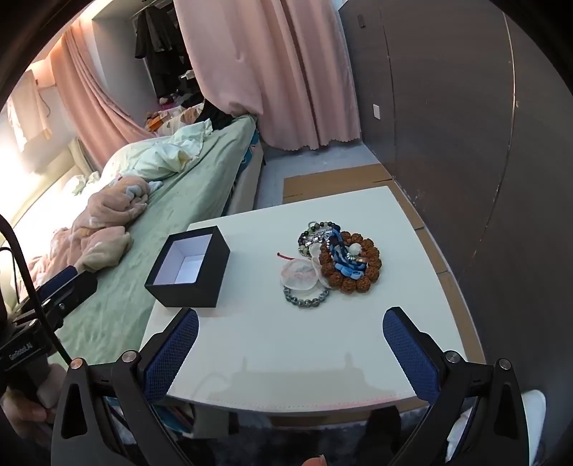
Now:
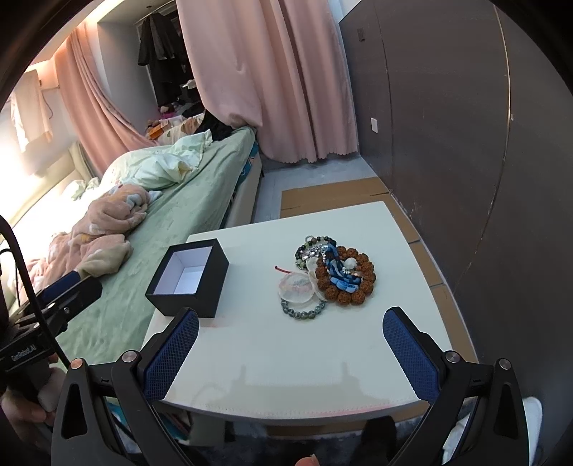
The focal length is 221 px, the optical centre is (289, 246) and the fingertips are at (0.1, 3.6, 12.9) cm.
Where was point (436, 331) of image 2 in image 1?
[441, 320]
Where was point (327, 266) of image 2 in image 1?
[331, 251]
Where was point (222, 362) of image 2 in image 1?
[223, 353]
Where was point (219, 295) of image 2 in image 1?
[220, 284]
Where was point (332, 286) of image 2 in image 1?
[336, 272]
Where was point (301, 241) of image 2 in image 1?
[304, 228]
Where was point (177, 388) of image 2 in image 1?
[178, 380]
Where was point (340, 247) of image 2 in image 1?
[344, 232]
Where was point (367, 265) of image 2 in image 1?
[372, 250]
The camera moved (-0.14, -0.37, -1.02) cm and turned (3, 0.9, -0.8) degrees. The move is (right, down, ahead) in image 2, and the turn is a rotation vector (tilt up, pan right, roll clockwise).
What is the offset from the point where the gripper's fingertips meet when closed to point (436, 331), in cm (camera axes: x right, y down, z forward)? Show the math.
Same point in image 1: (441, 320)
Lens distortion: too large to triangulate
Depth by eye: about 20.4 cm
Right of the camera: about 17.3 cm
Down from the camera: about 10.0 cm
Offset = (right, down, depth) - fingertips = (17.3, 10.0, 20.4) - (0.1, 3.6, 12.9) = (17.2, 6.4, 7.5) cm
Would the fingertips close on that exact spot? no
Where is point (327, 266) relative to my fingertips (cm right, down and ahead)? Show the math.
Same point in image 1: (331, 251)
Lens distortion: small
With the camera's turn undone = (331, 251) rotated by (-3, -0.9, 0.8) degrees = (327, 263)
Disparity in y = 263 - 266 = -3 px, too small to triangulate
Depth by eye: about 28.7 cm
Right of the camera = (x - centre x) * depth / focal length = (327 - 289) * 28.7 / 221 = 4.9 cm
Down from the camera = (y - centre y) * depth / focal length = (266 - 246) * 28.7 / 221 = 2.6 cm
Offset = (right, down, depth) - fingertips = (4.9, 2.6, 28.7) - (0.1, 3.6, 12.9) = (4.8, -1.0, 15.8) cm
Would the fingertips close on that exact spot? no
